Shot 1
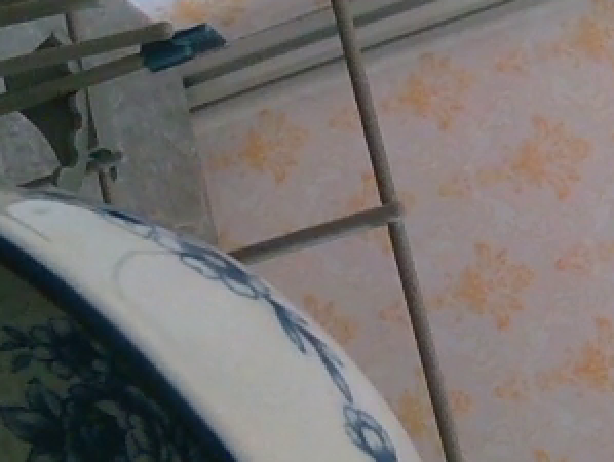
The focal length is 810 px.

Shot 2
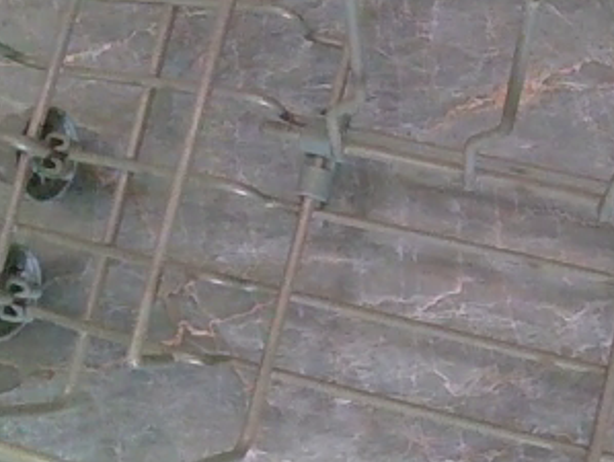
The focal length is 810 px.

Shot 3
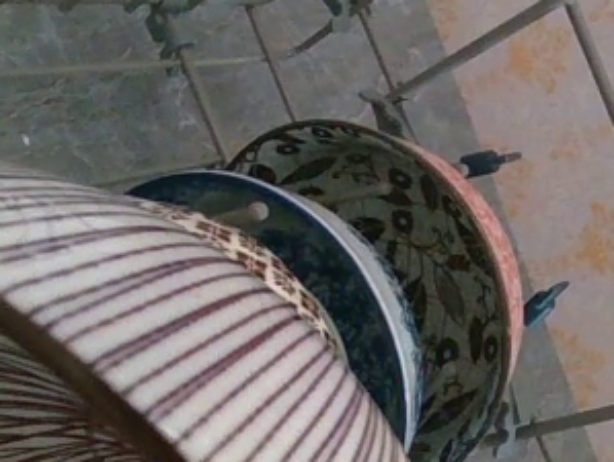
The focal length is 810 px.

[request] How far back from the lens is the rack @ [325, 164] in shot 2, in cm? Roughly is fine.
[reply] ~31 cm.
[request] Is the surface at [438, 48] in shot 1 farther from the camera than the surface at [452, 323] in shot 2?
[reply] Yes.
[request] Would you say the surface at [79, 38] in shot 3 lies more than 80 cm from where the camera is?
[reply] No.
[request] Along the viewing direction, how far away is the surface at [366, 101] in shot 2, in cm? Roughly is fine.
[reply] ~31 cm.
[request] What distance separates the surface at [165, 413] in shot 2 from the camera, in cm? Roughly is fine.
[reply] ~31 cm.
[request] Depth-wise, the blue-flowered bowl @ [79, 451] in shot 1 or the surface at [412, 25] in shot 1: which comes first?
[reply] The blue-flowered bowl @ [79, 451] in shot 1.
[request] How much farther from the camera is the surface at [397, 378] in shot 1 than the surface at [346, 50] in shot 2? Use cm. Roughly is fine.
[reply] 22 cm.
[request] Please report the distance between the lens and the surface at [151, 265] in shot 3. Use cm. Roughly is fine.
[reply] ~6 cm.
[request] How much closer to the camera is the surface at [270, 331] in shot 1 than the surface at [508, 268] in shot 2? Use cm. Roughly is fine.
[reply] 21 cm.
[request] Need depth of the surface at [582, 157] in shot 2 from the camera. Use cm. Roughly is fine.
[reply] ~28 cm.
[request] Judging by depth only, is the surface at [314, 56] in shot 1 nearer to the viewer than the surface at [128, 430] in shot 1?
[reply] No.
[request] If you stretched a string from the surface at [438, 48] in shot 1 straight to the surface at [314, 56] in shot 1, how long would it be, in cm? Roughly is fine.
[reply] ~9 cm.
